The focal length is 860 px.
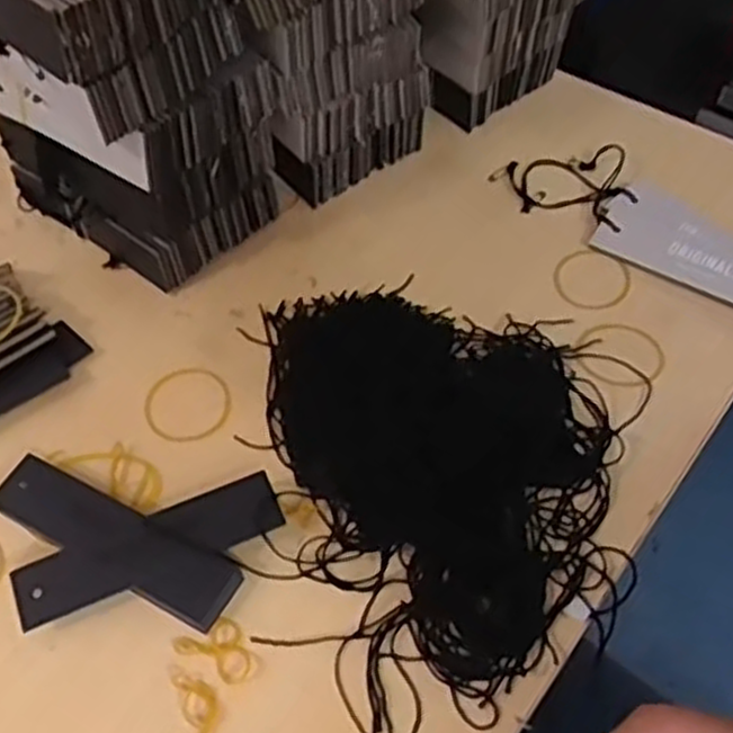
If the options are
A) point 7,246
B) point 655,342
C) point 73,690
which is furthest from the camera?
point 7,246

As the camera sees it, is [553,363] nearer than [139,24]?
No

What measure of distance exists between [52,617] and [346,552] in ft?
0.448

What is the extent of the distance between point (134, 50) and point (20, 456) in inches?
8.20

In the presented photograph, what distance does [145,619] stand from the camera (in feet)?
1.277

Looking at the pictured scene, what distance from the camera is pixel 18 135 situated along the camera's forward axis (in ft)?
1.662

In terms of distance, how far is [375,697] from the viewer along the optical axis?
1.207 feet

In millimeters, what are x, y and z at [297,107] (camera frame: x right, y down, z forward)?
(-39, -148, 505)

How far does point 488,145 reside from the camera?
1.942 feet

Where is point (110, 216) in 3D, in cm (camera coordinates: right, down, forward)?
(-14.6, -8.5, 50.0)

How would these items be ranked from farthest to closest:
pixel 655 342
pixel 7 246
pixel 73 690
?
1. pixel 7 246
2. pixel 655 342
3. pixel 73 690

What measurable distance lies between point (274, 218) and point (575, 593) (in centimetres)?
29.2

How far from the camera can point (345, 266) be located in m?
0.525

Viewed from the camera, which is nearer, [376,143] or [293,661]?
[293,661]

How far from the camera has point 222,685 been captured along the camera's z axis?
0.372 meters

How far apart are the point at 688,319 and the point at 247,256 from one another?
26.2 cm

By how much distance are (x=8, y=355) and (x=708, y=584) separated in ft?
3.215

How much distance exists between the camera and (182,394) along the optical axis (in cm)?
46.8

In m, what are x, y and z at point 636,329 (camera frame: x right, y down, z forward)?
(0.153, -0.021, 0.492)

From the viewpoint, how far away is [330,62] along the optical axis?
49.6cm

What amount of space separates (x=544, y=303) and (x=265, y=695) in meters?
0.266

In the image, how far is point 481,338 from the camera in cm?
48.1

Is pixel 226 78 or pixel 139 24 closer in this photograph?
pixel 139 24
